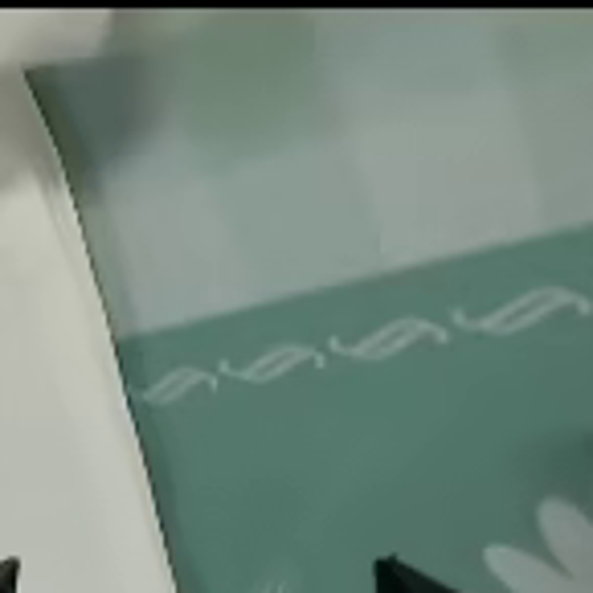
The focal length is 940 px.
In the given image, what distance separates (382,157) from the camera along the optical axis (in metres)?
0.261

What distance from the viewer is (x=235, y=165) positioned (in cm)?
27.5

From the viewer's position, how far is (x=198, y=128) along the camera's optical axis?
275mm

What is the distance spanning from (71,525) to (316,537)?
98 millimetres

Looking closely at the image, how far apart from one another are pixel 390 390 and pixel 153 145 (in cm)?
10.1

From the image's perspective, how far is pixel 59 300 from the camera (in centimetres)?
30.9

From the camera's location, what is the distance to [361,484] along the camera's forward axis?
292 mm

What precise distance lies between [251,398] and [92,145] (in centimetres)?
9.3

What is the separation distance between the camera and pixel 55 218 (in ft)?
0.983

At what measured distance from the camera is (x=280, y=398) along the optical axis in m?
0.294

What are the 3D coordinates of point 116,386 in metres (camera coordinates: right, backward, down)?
(-0.061, -0.313, 0.030)

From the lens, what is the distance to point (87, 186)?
292 mm

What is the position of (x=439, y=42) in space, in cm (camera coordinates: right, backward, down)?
(3.5, -24.8, -6.3)

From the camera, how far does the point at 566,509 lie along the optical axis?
0.273 metres

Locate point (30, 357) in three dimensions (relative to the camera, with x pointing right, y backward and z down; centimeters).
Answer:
(-9.3, -32.0, 2.1)

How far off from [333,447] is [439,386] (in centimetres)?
4.0

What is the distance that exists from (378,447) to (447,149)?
0.297 ft

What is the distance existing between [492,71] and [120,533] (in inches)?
7.84
